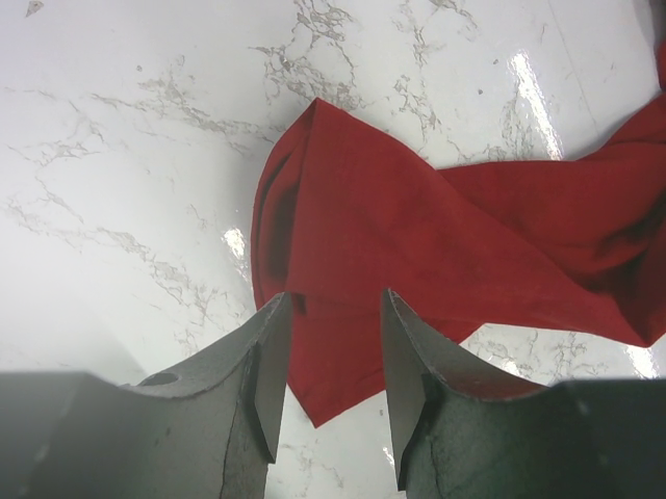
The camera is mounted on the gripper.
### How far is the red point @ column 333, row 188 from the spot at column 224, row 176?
7.6 cm

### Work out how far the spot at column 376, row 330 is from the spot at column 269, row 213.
12.1 cm

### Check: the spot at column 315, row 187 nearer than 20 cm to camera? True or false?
false

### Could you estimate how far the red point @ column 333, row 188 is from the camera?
24.8 cm

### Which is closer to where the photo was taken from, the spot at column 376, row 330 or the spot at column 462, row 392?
the spot at column 462, row 392

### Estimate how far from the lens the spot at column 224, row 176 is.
26.9 cm

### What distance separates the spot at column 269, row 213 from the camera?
25.4 cm

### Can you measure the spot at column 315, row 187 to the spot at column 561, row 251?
18.7 cm

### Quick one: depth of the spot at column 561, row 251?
29.6 cm

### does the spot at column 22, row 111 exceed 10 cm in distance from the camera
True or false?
true

